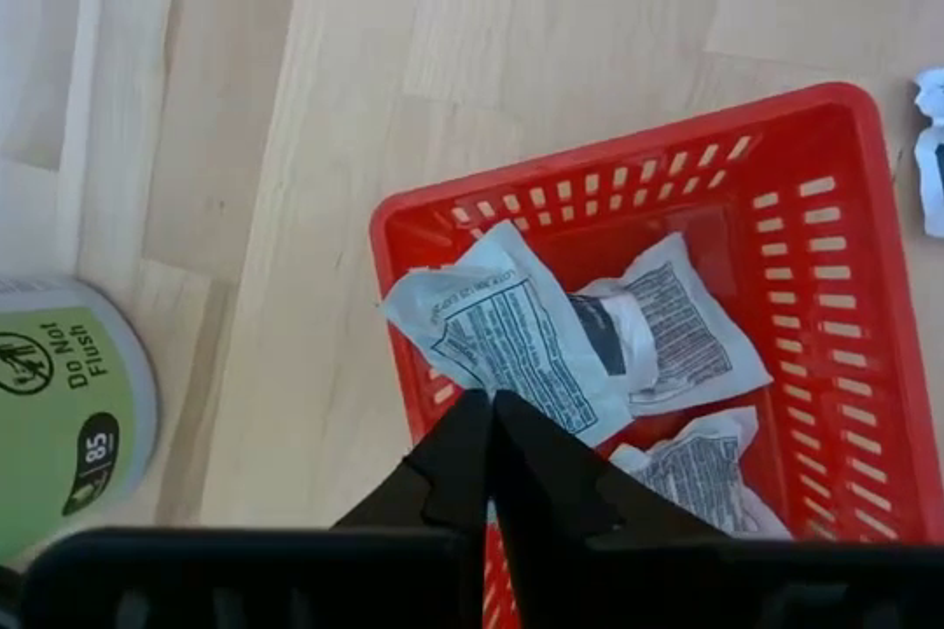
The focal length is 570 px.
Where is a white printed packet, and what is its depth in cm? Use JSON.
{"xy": [710, 364], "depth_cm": 17.0}
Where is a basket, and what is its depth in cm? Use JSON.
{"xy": [759, 177], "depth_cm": 15.9}
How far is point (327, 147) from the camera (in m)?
0.21
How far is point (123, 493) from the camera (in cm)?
23.2
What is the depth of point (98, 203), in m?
0.23
